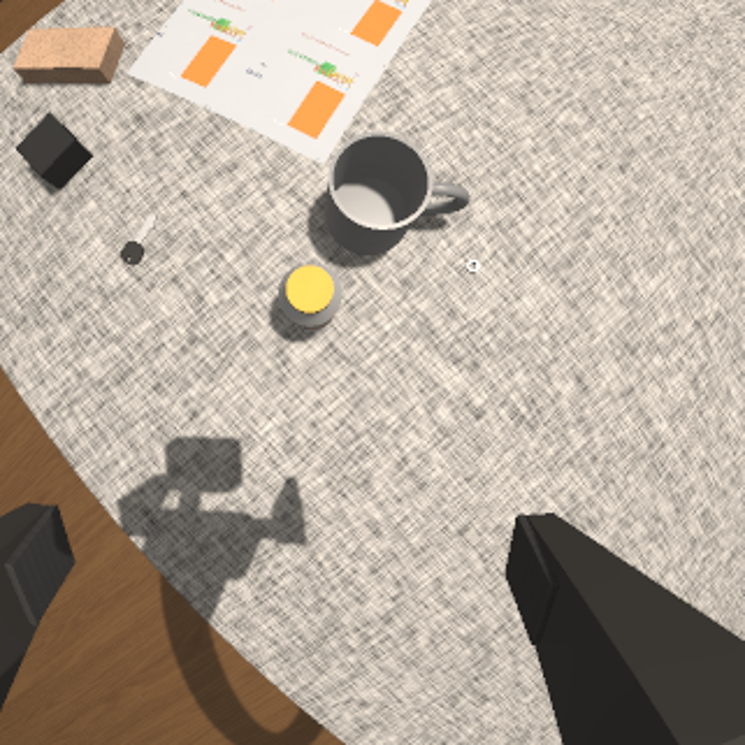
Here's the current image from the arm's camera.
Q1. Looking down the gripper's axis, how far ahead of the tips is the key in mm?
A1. roughly 341 millimeters

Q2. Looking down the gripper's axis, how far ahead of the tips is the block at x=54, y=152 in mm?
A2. roughly 323 millimeters

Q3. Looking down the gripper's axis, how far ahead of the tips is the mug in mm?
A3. roughly 363 millimeters

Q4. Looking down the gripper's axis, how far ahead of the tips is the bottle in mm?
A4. roughly 249 millimeters

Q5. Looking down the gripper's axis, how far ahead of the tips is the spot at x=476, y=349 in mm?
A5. roughly 331 millimeters

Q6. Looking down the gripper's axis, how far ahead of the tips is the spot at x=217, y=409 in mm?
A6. roughly 305 millimeters

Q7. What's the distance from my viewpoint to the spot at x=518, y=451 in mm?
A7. roughly 427 millimeters

